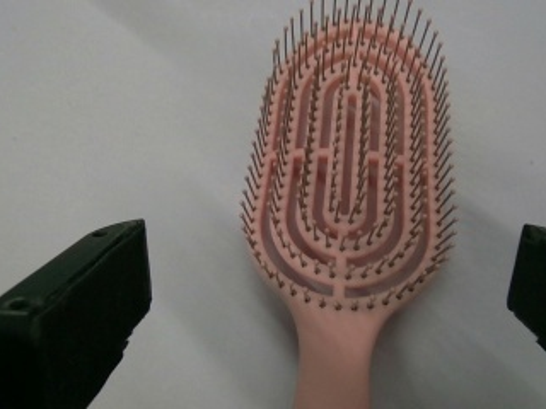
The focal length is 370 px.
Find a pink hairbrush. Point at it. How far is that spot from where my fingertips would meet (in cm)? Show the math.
Where the fingertips would meet: at (320, 225), depth ≈ 11.2 cm
Pink hairbrush: at (348, 218), depth ≈ 13.0 cm
Forward = object depth − fingertip depth = 13.0 − 11.2 = 1.8 cm
Right of the fingertips ≈ 1.1 cm
Down from the fingertips ≈ -0.1 cm
Straight-line distance = √(forward² + right² + down²) = √(1.8² + 1.1² + (-0.1)²) = 2.1 cm
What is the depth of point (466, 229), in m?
0.136
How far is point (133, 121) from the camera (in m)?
0.168
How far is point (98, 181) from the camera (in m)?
0.159
